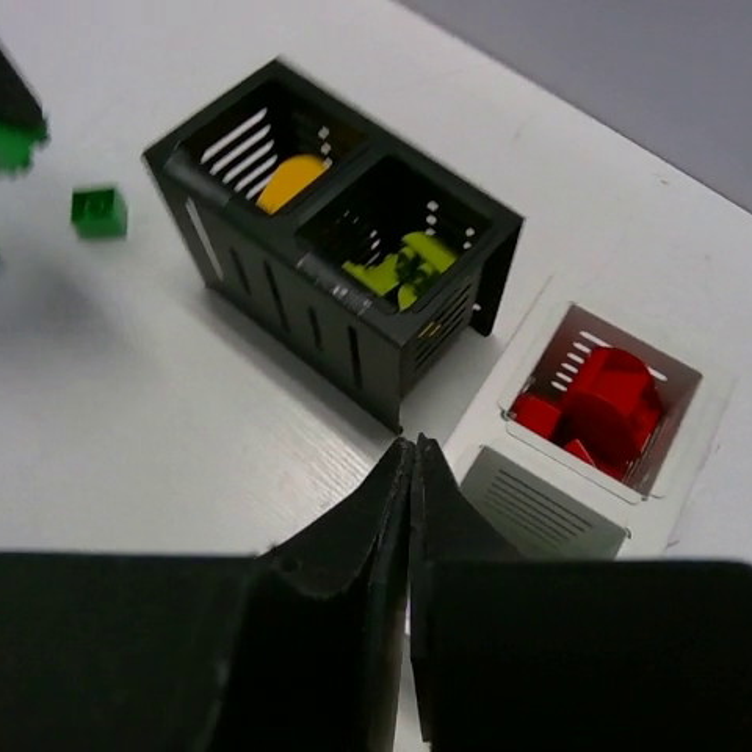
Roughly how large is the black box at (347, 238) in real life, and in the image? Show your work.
Actual size ≈ 20.1 cm
Edge pixels: (193, 117), (461, 328)
Size in pixels = √((461 - 193)² + (328 - 117)²) = 341 px
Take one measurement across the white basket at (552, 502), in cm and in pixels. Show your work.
Actual size ≈ 10.5 cm
Edge pixels: (483, 387), (689, 490)
Size in pixels = √((689 - 483)² + (490 - 387)²) = 230 px
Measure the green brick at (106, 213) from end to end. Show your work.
Actual size ≈ 3.9 cm
Edge pixels: (71, 213), (127, 213)
Size in pixels = 127 - 71 = 56 px
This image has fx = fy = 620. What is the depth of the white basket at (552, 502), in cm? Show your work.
Distance = focal length · actual size / size in pixels = 620 · 10.5 / 230 = 28.3 cm
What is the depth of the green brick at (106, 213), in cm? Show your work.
Distance = focal length · actual size / size in pixels = 620 · 3.9 / 56 = 43.2 cm
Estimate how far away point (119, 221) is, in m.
0.453
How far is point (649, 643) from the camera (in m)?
0.031
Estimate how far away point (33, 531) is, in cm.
37.1
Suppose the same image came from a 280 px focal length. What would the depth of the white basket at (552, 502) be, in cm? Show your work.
Distance = focal length · actual size / size in pixels = 280 · 10.5 / 230 = 12.8 cm
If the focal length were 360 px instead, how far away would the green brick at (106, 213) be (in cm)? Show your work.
Distance = focal length · actual size / size in pixels = 360 · 3.9 / 56 = 25.1 cm
